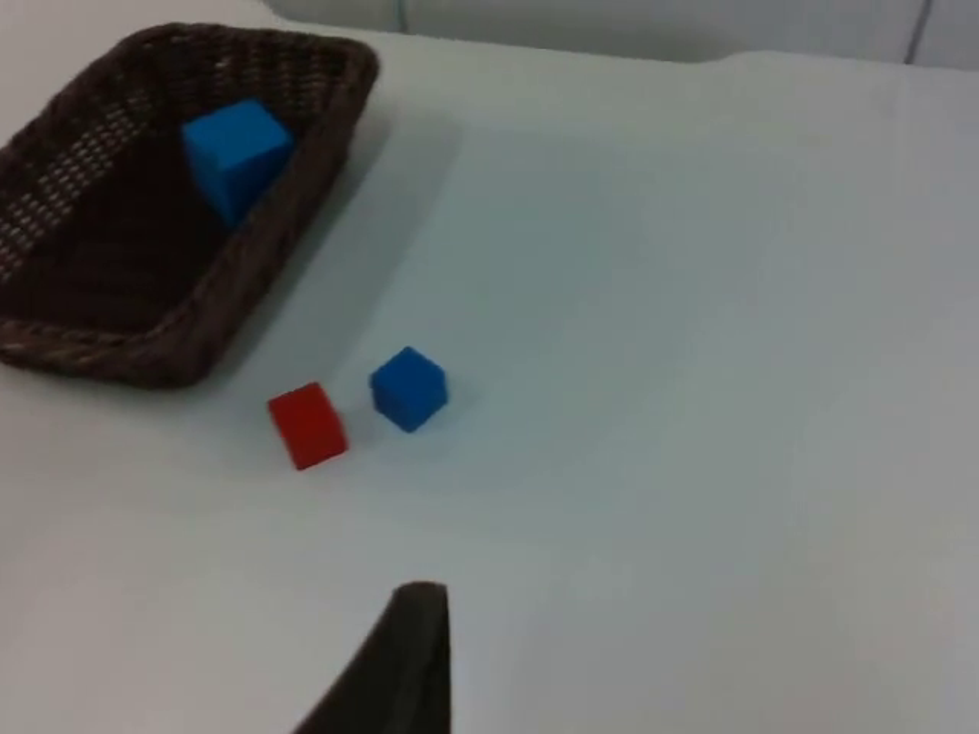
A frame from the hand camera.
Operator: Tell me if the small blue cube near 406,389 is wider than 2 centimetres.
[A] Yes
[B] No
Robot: A
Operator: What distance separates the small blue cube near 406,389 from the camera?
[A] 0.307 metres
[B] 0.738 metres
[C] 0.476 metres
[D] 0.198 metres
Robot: C
